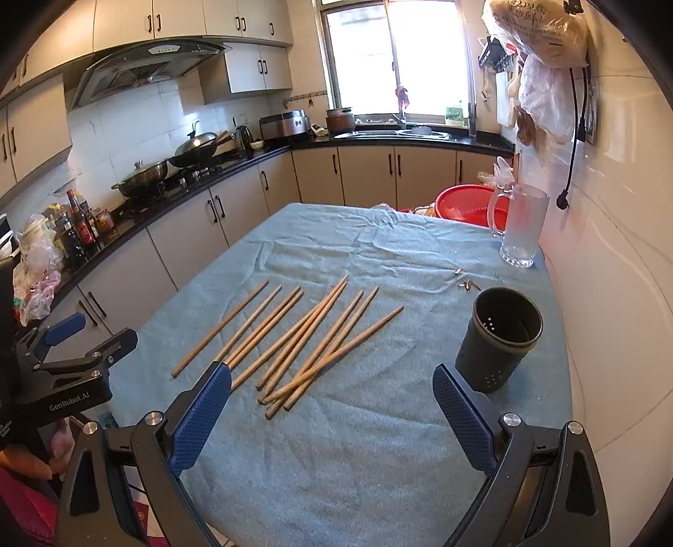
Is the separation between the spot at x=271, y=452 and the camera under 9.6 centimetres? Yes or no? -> no
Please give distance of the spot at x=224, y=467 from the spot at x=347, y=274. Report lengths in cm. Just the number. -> 35.6
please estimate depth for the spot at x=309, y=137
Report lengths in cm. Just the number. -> 171.5
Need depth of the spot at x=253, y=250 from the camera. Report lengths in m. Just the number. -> 0.565
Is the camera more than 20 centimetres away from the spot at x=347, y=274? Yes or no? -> yes
